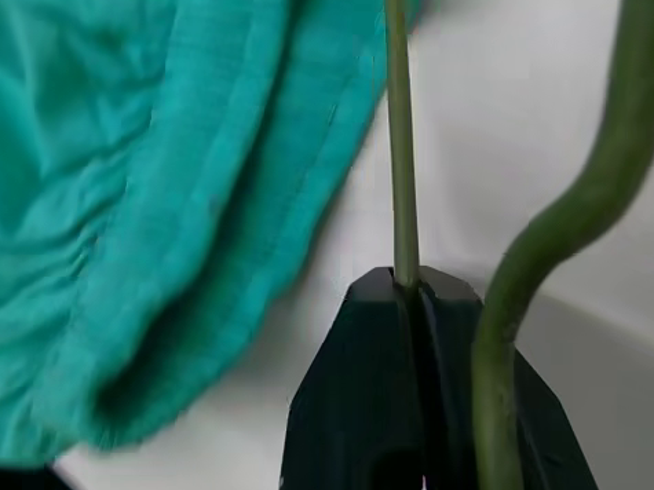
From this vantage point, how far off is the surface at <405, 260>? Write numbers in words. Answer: Nine centimetres.
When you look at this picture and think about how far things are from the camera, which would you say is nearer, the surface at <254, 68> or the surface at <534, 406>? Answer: The surface at <534, 406>.
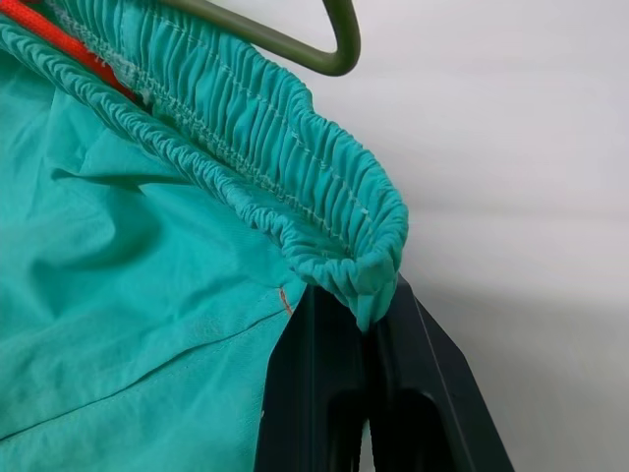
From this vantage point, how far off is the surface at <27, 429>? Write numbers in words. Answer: Twelve centimetres.
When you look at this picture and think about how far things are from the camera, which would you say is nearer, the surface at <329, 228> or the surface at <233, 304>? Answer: The surface at <329, 228>.
